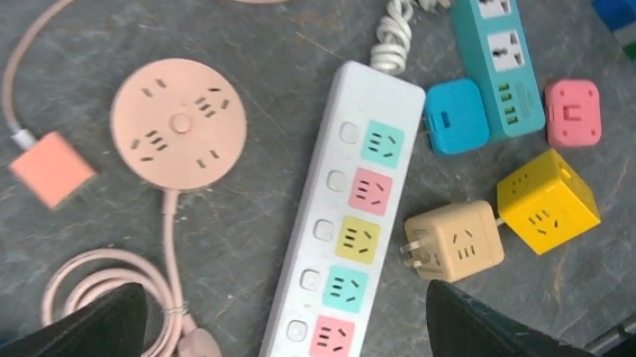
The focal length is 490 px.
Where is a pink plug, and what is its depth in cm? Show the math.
Position in the image: (572, 97)
Opposite edges: (571, 79), (575, 147)
Size in pixels = sqrt((575 - 571)**2 + (147 - 79)**2) = 68 px
Physical size ~ 6.7 cm
Depth = focal length * physical size / size in pixels = 490 * 6.7 / 68 = 48.3 cm
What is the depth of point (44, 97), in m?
0.372
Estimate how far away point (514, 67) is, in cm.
44.5
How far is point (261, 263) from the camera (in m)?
0.414
